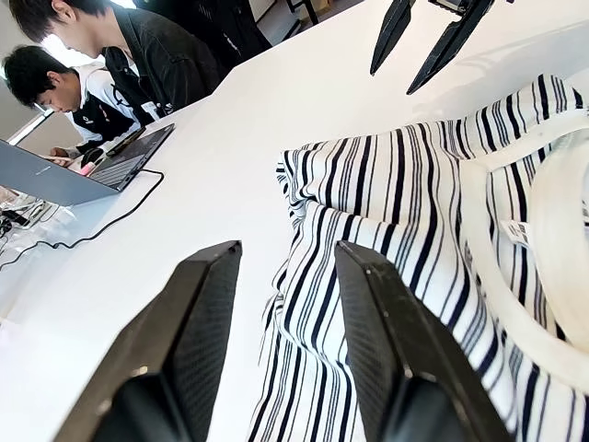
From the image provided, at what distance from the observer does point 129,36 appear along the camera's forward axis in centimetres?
89.2

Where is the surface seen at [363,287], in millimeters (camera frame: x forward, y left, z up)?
(71, -17, -13)

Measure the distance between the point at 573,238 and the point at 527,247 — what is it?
0.070 ft

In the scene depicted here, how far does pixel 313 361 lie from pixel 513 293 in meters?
0.12

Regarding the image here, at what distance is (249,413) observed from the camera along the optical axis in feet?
0.60

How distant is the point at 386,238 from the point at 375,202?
3.8 centimetres

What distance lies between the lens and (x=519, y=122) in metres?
0.22

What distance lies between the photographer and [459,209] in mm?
189

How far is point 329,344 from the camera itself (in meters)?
0.17

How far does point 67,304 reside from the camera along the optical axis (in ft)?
1.34

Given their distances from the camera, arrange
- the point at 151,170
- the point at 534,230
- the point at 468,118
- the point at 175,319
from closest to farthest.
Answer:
the point at 175,319 < the point at 534,230 < the point at 468,118 < the point at 151,170

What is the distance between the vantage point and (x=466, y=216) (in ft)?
0.61

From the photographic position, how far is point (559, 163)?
0.601 feet

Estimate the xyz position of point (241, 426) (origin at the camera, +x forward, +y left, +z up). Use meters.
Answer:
(0.182, 0.036, -0.124)

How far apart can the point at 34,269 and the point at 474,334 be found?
768mm

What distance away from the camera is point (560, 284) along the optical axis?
147 millimetres

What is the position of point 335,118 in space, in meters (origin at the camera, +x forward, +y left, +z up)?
(0.373, -0.052, 0.158)

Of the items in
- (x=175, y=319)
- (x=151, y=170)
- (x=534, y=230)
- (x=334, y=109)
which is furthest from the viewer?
(x=151, y=170)

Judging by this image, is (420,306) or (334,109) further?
(334,109)

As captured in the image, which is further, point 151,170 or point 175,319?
point 151,170

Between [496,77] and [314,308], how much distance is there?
11.46 inches

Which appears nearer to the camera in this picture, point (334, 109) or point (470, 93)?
point (470, 93)

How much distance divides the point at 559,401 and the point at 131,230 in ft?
1.72
